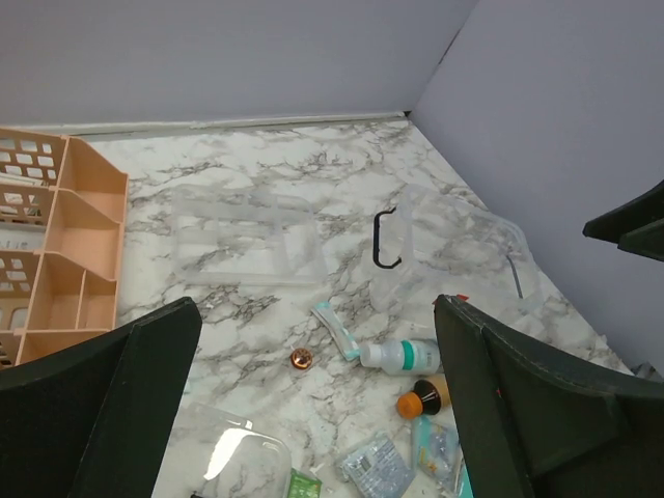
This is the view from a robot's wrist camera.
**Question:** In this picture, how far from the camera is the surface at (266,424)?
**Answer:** That's 17.3 in.

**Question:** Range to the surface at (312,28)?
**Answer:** Its depth is about 26.7 in.

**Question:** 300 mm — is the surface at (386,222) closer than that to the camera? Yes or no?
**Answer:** No.

